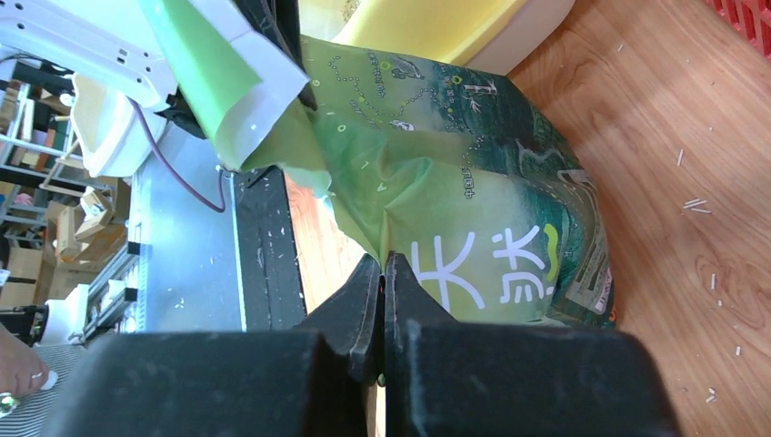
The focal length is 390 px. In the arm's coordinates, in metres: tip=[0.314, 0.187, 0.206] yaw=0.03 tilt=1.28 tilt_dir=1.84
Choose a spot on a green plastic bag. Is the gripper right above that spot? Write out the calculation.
Green plastic bag: pixel (443, 166)
Spot straight below the gripper: (533, 303)
Error right in the image ≈ 0.026 m (measured parallel to the ground, though from here the point appears left of the landing spot)
Error up in the image ≈ 0.039 m
Image right, in the arm's axes = (cos(yaw), sin(yaw)) = (cos(0.03), sin(0.03)) = (1.000, 0.030)
Image up, in the arm's axes = (-sin(yaw), cos(yaw)) = (-0.030, 1.000)
Move = error right × image right + error up × image up = 0.026 × (1.000, 0.030) + 0.039 × (-0.030, 1.000) = (0.025, 0.040) m
New position = tip + move = (0.314, 0.187) + (0.025, 0.040) = (0.339, 0.227) m
Length of the move = √(0.025² + 0.040²) = 0.047 m
Lined up (within 0.02 m)? 0.047 ≥ 0.02, so no
